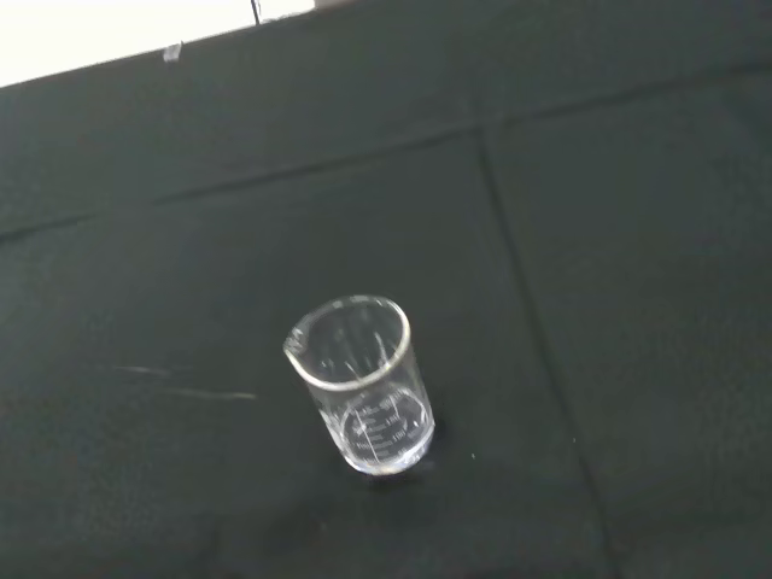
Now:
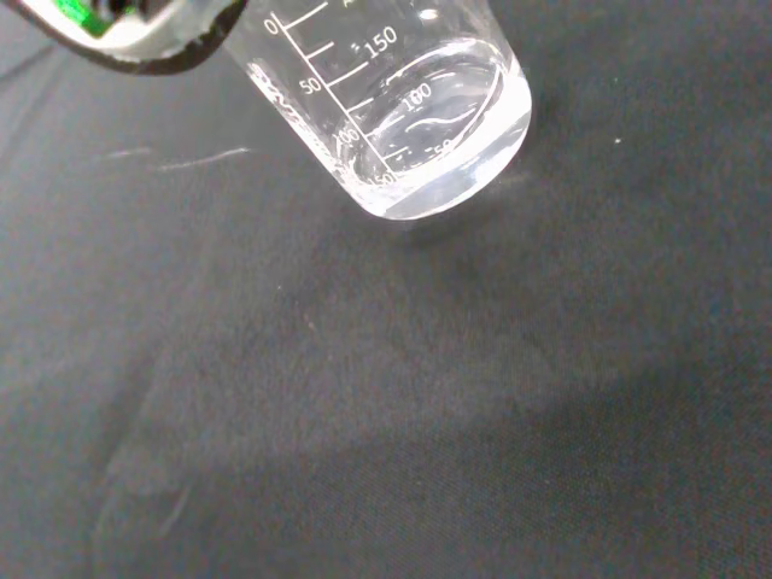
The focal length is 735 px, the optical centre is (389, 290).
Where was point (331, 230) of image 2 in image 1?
[328, 471]
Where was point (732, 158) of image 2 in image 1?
[520, 478]
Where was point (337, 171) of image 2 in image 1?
[345, 450]
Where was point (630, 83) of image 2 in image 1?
[478, 425]
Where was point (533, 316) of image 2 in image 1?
[443, 539]
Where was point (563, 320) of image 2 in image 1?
[456, 543]
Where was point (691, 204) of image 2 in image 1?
[505, 496]
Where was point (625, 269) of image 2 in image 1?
[480, 522]
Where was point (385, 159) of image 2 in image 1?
[375, 452]
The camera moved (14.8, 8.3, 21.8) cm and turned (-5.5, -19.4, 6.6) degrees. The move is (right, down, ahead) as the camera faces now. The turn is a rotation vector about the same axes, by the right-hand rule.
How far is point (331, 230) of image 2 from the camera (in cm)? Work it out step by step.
Match in image 1: (328, 471)
Lens distortion: small
With the camera's turn undone = (328, 471) rotated by (5.5, 19.4, -6.6) degrees = (597, 393)
Parallax in x = 597 − 331 = 266 px
Pixels from centre = 597 − 389 = 208 px
Depth = (focal length × move right − pixels from centre × move ahead) ÷ parallax = (735 × 14.8 − 208 × 21.8) ÷ 266 = (10878 − 4534.4) ÷ 266 = 6343.6 ÷ 266 = 23.8 cm
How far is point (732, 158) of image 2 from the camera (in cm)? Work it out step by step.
Match in image 1: (520, 478)
Lens distortion: small
With the camera's turn undone = (520, 478) rotated by (5.5, 19.4, -6.6) degrees = (819, 390)
Parallax in y = 390 − 158 = 232 px
Pixels from centre = 390 − 290 = 100 px
Depth = (focal length × move down − pixels from centre × move ahead) ÷ parallax = (735 × 8.3 − 100 × 21.8) ÷ 232 = (6100.5 − 2180) ÷ 232 = 3920.5 ÷ 232 = 16.9 cm
